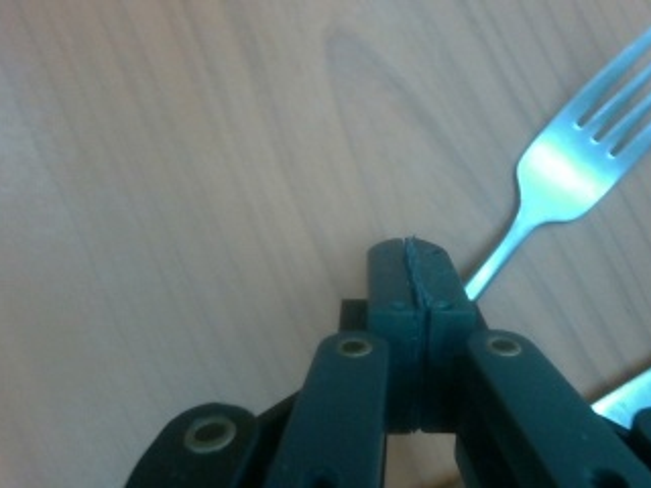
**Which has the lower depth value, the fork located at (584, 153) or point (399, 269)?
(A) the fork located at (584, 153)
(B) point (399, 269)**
B

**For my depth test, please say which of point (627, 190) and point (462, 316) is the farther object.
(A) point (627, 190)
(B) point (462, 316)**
A

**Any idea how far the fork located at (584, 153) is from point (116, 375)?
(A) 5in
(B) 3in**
A

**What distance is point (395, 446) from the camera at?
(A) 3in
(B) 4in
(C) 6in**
B

